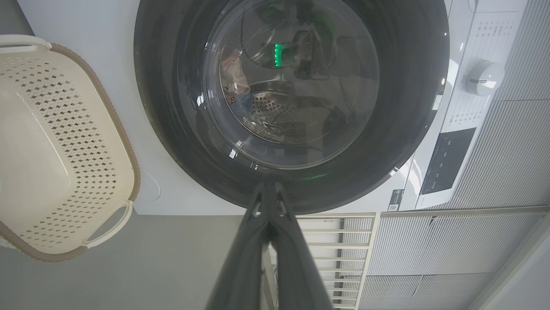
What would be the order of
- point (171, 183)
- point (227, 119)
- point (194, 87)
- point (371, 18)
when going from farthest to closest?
point (171, 183)
point (227, 119)
point (194, 87)
point (371, 18)

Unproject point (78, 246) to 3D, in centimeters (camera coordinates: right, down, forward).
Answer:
(-31.1, 12.4, 31.4)

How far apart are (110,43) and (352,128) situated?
0.448 meters

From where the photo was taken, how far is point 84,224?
355 mm

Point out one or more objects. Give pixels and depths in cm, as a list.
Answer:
- dial (483, 77): 34.6 cm
- door (172, 142): 38.2 cm

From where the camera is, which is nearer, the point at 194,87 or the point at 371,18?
the point at 371,18

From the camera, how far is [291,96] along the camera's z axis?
39.6cm

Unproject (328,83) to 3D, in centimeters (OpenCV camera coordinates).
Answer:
(9.3, -14.9, 37.2)

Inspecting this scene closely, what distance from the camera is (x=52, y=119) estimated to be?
379mm

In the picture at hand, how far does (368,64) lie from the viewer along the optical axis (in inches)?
13.25

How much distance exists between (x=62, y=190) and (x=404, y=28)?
0.678 m

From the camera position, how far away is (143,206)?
0.557 metres

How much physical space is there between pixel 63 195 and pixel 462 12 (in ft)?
2.614

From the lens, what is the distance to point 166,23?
11.49 inches

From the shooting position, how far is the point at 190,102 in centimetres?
35.4

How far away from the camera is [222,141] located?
1.323 ft

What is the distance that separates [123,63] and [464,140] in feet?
2.229

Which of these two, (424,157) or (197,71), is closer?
(197,71)
